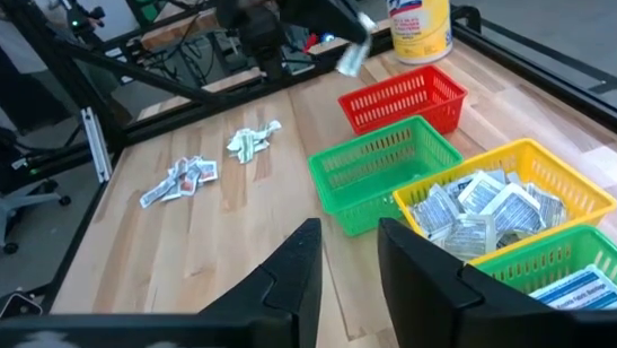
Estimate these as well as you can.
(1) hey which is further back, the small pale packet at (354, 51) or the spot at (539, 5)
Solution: The spot at (539, 5)
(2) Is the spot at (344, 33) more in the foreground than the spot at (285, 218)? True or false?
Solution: True
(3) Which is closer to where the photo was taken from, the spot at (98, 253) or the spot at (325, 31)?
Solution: The spot at (325, 31)
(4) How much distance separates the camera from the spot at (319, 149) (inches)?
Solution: Roughly 22 in
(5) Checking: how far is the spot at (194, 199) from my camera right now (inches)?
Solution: Roughly 22 in
